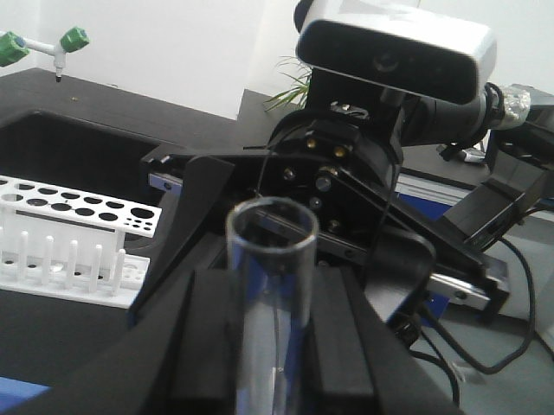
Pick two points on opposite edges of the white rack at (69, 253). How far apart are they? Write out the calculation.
True size ≈ 13.7 cm
Endpoints: (62, 297), (81, 191)
Apparent size = √((81 − 62)² + (297 − 191)²) = 108 px
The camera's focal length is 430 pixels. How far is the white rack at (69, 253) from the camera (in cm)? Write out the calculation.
Distance = focal length × true size ÷ apparent size = 430 × 13.7 ÷ 108 = 54.5 cm
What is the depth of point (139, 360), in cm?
7.5
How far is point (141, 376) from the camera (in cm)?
7.1
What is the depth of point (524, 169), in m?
0.47
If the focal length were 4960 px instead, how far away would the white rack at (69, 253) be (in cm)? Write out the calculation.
Distance = focal length × true size ÷ apparent size = 4960 × 13.7 ÷ 108 = 629.2 cm
